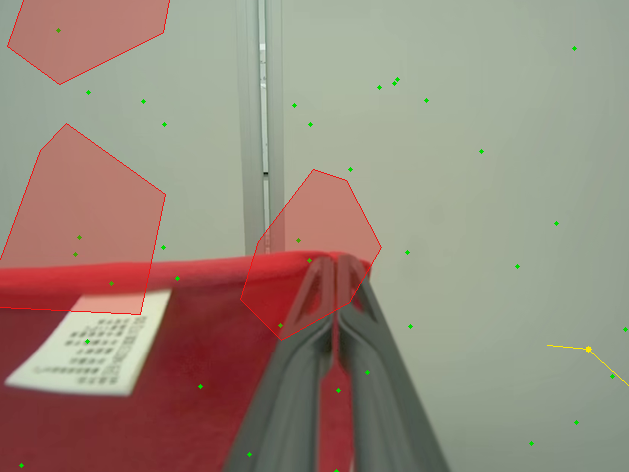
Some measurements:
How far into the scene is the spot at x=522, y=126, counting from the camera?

23.9 inches

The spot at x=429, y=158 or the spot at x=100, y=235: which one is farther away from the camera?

the spot at x=100, y=235

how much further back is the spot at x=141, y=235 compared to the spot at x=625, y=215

5.4 inches

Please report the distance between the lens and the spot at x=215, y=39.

26.5 inches

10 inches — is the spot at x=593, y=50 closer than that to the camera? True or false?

false

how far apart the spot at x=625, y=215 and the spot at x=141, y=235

34.9 inches

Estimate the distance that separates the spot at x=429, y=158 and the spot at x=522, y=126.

6.3 inches

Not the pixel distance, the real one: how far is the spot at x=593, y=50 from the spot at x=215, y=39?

25.4 inches

